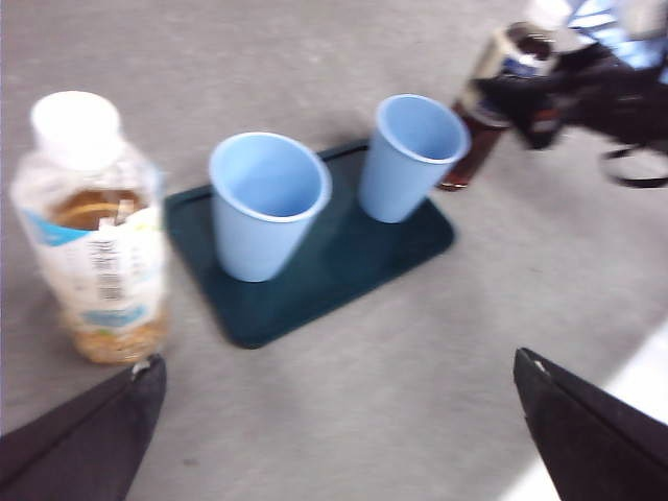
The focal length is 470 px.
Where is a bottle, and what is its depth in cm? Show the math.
Location: (87, 197)
Opposite edges: (34, 251), (160, 199)
Size in the image = sqrt((160 - 34)**2 + (251 - 199)**2) = 136 px
True size ~ 6.7 cm
Depth = focal length * true size / size in the image = 470 * 6.7 / 136 = 23.2 cm
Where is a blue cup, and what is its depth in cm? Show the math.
Location: (272, 185)
Opposite edges: (266, 133), (278, 272)
Size in the image = sqrt((278 - 266)**2 + (272 - 133)**2) = 140 px
True size ~ 11.8 cm
Depth = focal length * true size / size in the image = 470 * 11.8 / 140 = 39.6 cm
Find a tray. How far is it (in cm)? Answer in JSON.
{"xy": [351, 253], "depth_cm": 45.7}
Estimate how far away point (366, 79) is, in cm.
62.3
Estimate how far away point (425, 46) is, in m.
0.708
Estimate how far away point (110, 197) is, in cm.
21.8
